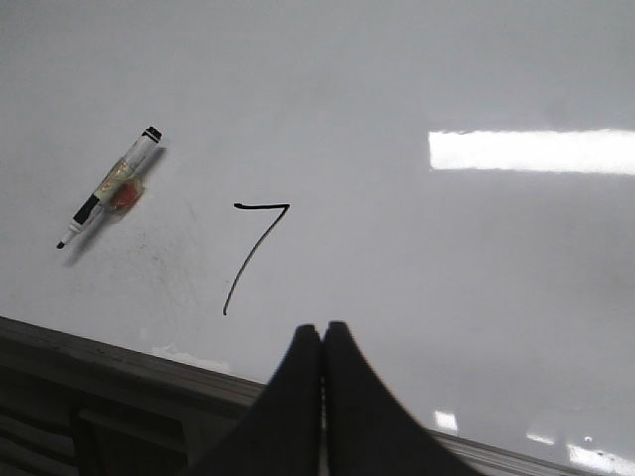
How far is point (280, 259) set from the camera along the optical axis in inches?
15.21

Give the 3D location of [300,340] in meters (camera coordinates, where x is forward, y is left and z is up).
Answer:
(0.102, 0.004, -0.024)

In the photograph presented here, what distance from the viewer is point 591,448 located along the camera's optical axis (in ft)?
0.912

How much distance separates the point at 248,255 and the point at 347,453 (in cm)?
33.8

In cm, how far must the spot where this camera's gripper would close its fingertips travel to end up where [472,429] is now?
22.6

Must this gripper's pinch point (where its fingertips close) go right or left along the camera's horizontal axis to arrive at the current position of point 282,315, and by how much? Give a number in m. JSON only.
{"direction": "left", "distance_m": 0.031}

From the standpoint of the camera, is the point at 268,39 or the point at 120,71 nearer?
the point at 268,39

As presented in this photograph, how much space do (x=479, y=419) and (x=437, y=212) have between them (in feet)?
0.462

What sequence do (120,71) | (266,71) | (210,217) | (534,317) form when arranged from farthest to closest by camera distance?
(120,71) > (266,71) > (210,217) > (534,317)

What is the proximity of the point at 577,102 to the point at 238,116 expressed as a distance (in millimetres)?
279

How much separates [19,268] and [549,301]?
0.468 meters

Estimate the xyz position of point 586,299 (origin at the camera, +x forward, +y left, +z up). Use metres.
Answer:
(0.304, -0.165, -0.045)

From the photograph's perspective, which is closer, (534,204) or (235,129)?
(534,204)

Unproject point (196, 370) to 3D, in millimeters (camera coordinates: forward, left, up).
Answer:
(378, 96, -110)

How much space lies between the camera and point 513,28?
384 mm

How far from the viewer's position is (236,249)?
1.320ft

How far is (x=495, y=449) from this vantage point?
0.963 feet

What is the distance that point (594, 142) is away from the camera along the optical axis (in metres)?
0.335

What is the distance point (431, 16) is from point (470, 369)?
28.8 cm

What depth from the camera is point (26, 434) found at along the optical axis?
57.5cm

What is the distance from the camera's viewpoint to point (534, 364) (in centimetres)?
30.2

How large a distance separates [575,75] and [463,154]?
9.5 cm

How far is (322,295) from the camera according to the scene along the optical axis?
364 mm

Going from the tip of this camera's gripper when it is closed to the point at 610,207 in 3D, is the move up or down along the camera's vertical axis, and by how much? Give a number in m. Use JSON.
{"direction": "up", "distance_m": 0.045}

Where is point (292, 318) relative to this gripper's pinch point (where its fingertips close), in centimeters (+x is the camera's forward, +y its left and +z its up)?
(24.9, 2.3, -3.7)

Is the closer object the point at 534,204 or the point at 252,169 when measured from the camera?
the point at 534,204

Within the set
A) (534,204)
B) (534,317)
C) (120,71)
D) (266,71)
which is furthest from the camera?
(120,71)
